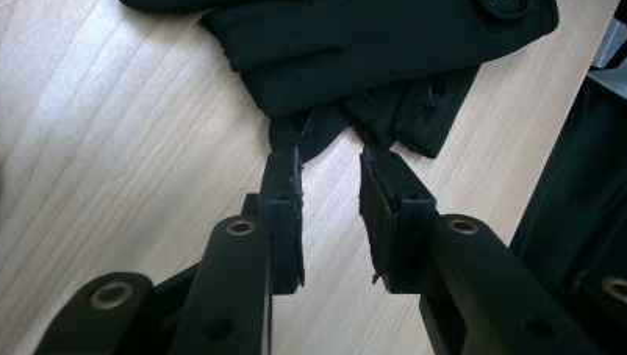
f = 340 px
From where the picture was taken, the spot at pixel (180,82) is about 14.8 cm away.
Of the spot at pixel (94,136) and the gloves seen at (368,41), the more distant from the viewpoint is the gloves seen at (368,41).
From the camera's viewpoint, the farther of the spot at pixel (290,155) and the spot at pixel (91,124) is the spot at pixel (91,124).
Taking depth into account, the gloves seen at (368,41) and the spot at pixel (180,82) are 8.8 cm apart.
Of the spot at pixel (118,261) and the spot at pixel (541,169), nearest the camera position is the spot at pixel (118,261).
